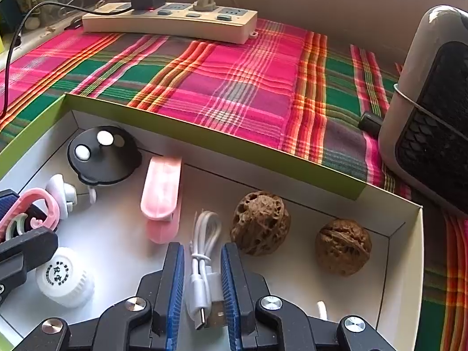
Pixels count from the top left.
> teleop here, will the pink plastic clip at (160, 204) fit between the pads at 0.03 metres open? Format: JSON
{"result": true}
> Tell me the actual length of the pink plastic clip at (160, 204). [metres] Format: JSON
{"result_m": 0.046}
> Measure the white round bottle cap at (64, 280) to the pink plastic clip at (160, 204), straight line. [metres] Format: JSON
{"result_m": 0.058}
